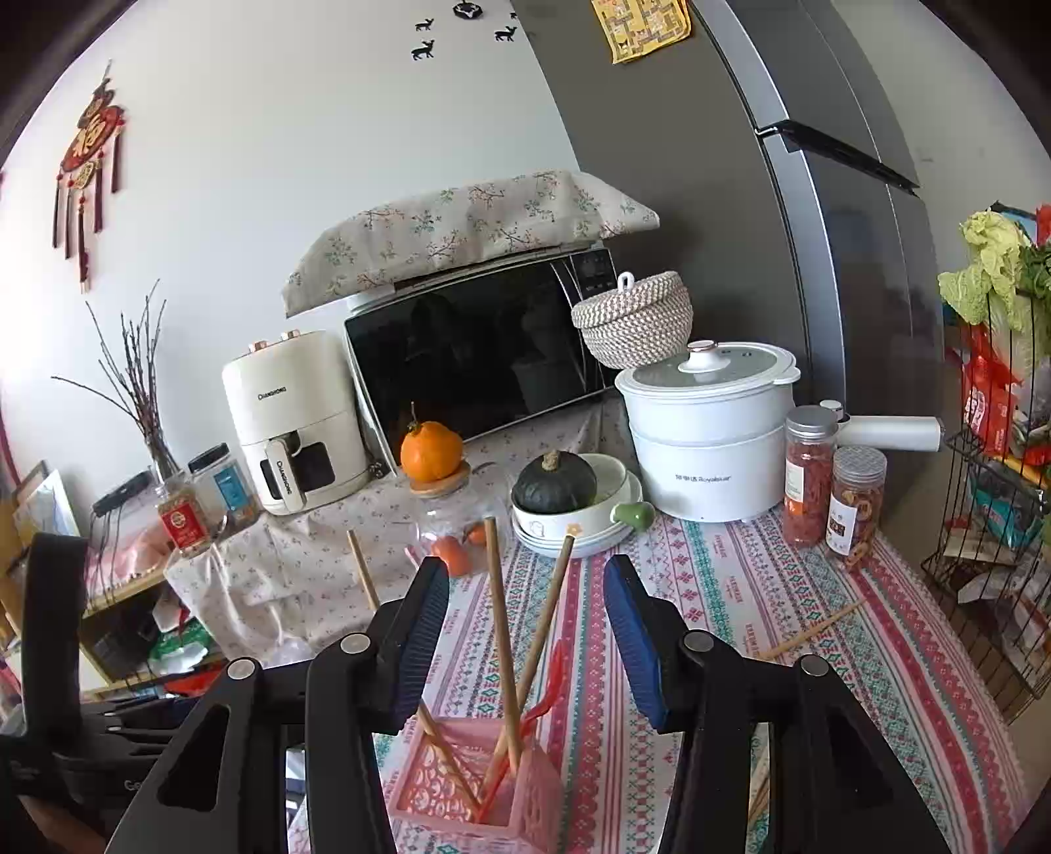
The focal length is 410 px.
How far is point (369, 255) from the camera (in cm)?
48.0
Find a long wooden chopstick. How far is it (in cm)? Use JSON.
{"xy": [428, 724], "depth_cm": 20.6}
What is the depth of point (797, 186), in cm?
38.0
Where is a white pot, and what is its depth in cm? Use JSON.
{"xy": [706, 410], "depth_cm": 38.9}
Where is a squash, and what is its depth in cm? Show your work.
Position in the image: (559, 481)
Edge pixels: (516, 482), (596, 482)
Size in the image = 596 - 516 = 80 px
True size ~ 9.8 cm
Distance from the camera = focal length * true size / size in the image = 410 * 9.8 / 80 = 50.2 cm
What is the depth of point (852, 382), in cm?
46.9
